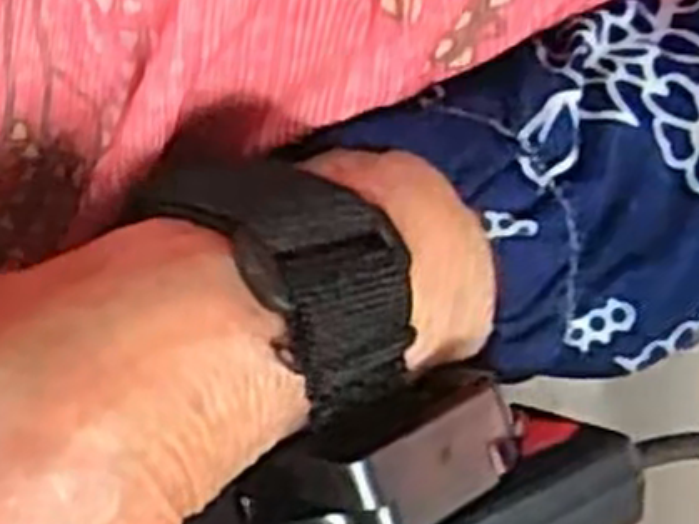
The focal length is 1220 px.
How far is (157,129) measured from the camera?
8.23 inches

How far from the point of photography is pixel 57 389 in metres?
0.163

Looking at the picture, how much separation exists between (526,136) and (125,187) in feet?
0.230

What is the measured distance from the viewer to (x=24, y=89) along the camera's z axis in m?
0.218

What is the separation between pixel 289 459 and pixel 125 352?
0.037 metres

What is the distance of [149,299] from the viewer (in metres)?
0.172

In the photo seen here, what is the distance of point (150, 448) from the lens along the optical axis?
6.64 inches

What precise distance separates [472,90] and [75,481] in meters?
0.101

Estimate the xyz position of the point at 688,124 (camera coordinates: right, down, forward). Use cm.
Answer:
(5.6, -2.4, 22.3)

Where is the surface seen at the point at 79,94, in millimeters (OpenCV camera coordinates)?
(-50, -31, 221)

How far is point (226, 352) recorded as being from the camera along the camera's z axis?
6.93 inches

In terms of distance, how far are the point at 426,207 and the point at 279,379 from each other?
0.135ft

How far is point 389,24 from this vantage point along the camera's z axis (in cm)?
20.1

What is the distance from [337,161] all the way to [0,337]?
7.5 centimetres

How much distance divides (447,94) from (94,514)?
101mm

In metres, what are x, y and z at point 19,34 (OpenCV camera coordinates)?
(-0.058, -0.040, 0.207)

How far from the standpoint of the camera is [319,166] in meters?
0.222

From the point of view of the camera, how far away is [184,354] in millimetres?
171
